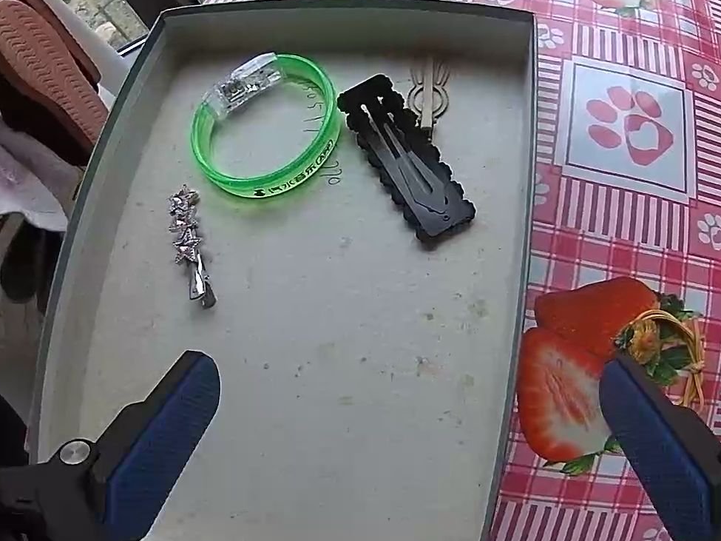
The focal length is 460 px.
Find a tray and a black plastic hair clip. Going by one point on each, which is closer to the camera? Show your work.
Tray: pixel (326, 519), depth ≈ 16.4 cm
Black plastic hair clip: pixel (408, 164), depth ≈ 20.5 cm
Depths: 16.4 < 20.5
Closer to the camera: tray
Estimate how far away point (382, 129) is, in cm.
20.7
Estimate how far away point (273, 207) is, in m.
0.21
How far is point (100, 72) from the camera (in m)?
0.54
